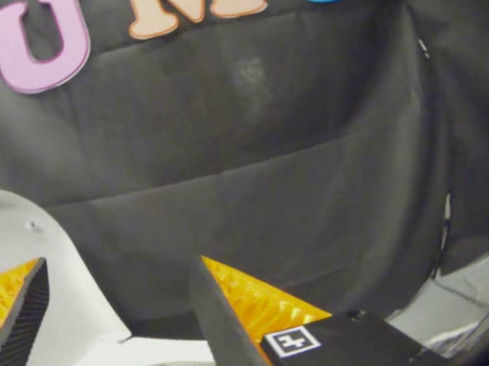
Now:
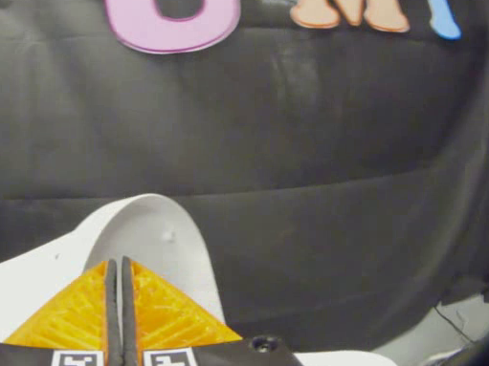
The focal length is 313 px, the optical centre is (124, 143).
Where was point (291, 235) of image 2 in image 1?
[188, 227]
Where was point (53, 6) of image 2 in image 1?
out of view
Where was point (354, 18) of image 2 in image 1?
[197, 16]
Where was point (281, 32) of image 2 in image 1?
[131, 48]
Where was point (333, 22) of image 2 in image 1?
[173, 26]
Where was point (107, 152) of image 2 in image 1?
[13, 176]
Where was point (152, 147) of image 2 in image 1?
[44, 166]
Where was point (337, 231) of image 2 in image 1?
[240, 218]
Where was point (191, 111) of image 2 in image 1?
[68, 132]
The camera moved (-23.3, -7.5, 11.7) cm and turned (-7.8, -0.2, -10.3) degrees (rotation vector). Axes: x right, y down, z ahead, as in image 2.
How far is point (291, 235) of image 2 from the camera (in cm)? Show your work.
Same point in image 1: (188, 227)
Lens distortion: too large to triangulate
Depth by eye ≈ 55.2 cm
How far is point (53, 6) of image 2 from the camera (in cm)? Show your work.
Same point in image 1: out of view, so can't triangulate
Depth by eye ≈ 58.4 cm
